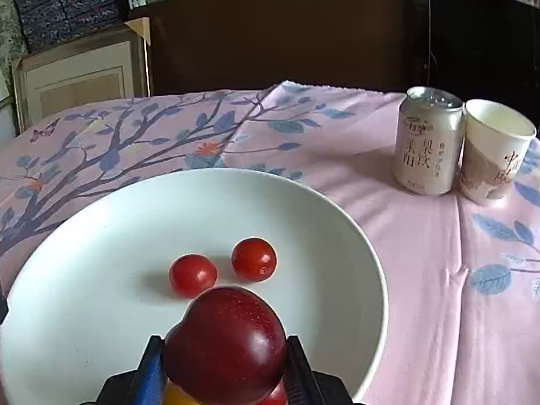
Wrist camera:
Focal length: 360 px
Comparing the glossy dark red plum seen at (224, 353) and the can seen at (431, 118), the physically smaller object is the glossy dark red plum.
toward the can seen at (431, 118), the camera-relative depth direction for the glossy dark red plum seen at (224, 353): farther
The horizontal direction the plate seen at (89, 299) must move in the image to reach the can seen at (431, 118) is right.
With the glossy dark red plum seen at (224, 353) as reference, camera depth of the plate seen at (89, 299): farther.
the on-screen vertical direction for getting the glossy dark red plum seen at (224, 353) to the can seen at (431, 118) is up
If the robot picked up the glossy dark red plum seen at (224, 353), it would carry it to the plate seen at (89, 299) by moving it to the left in the frame.
